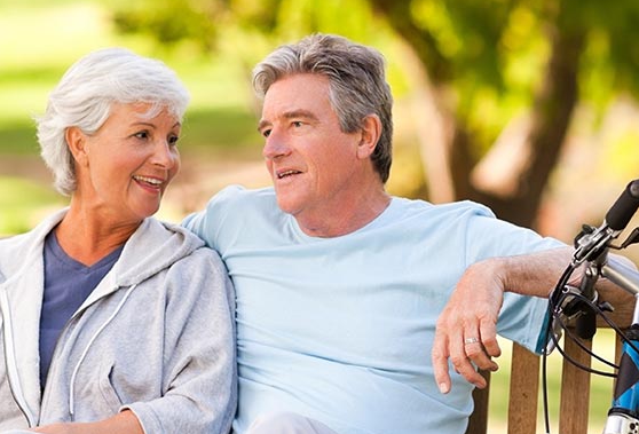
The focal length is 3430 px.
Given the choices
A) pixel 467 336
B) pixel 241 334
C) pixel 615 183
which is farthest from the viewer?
pixel 615 183

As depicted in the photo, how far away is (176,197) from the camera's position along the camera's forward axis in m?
46.5

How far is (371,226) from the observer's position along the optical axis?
7742mm

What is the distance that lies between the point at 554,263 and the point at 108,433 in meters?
1.02

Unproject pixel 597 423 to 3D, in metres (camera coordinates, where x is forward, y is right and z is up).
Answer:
(20.03, 1.62, -1.20)

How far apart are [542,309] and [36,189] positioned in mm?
42521

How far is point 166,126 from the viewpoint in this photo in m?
7.75

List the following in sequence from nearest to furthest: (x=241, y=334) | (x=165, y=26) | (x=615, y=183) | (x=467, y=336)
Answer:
(x=467, y=336)
(x=241, y=334)
(x=615, y=183)
(x=165, y=26)

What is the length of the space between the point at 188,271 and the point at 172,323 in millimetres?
209

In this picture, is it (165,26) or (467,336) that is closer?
(467,336)

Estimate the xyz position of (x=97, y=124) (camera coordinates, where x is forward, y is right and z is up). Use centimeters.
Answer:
(774, -50, 21)

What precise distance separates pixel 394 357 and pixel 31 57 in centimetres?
6860

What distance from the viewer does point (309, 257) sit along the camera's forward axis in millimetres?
7721

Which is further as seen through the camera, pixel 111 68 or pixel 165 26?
pixel 165 26

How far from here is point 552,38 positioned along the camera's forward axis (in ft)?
102

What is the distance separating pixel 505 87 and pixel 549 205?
23.7ft

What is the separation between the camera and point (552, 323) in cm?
667

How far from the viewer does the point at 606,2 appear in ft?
88.7

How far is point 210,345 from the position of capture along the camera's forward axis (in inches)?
292

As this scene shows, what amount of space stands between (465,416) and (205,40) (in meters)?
35.1

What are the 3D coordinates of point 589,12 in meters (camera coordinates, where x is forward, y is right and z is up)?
(27.13, 2.12, 1.61)

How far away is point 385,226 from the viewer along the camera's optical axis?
7.68 metres
